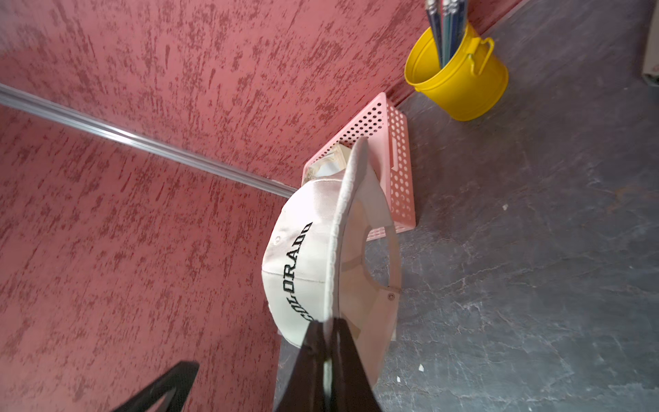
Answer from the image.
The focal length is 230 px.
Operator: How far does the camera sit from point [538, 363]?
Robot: Its depth is about 238 millimeters.
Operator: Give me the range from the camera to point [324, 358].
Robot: Somewhere near 77 millimeters.
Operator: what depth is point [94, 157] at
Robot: Roughly 669 millimeters.
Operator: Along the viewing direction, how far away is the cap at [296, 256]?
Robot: Approximately 179 millimeters.
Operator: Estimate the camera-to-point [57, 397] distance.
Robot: Around 508 millimeters.
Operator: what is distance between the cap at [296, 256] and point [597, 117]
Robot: I'd say 345 millimeters.
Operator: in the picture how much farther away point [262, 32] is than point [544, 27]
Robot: Just about 120 millimeters.
